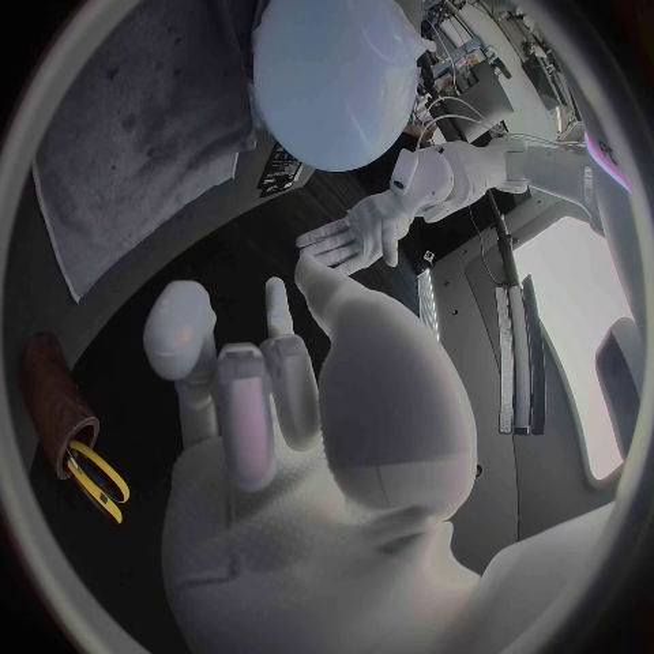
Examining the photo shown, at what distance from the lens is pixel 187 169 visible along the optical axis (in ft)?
0.570

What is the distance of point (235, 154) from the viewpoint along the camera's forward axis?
0.744 feet
